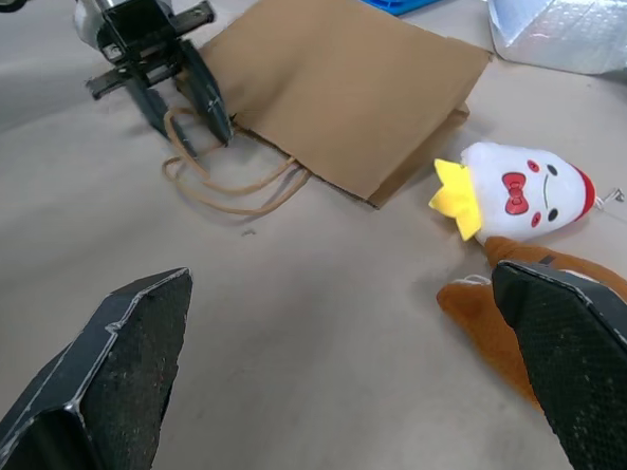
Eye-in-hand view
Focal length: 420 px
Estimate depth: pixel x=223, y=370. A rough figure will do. 8 in.
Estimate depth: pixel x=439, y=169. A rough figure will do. 10 in.
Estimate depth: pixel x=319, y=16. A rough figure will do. 14 in.
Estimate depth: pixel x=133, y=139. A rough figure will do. 12 in.
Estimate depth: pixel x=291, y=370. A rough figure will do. 8 in.
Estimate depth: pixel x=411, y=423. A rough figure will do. 7 in.
